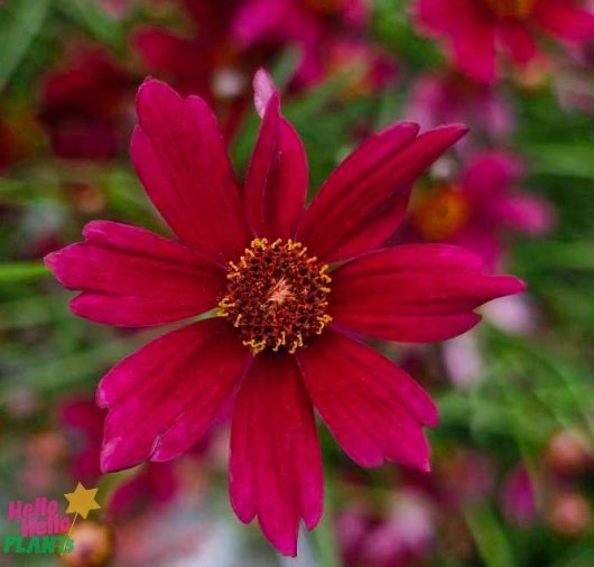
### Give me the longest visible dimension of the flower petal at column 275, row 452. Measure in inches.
approximately 0.8 inches

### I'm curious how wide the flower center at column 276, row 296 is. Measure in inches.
approximately 0.4 inches

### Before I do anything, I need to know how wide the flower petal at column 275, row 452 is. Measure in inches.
approximately 0.3 inches

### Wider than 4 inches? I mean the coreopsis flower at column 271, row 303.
no

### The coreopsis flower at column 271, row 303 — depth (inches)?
approximately 5.5 inches

